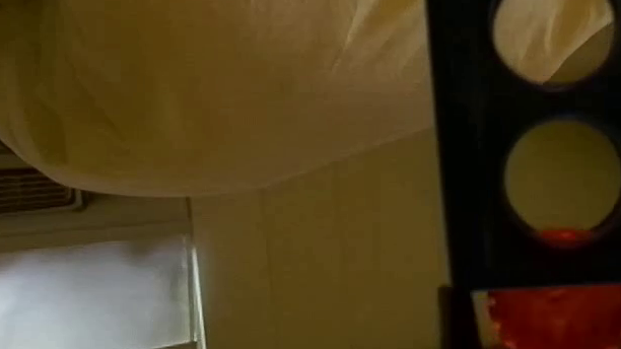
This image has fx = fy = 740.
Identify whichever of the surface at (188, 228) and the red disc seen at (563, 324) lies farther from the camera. The surface at (188, 228).
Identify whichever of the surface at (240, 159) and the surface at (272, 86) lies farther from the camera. The surface at (240, 159).
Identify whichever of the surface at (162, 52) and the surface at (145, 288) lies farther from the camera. The surface at (145, 288).
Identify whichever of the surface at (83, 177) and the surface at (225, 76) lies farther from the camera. The surface at (83, 177).
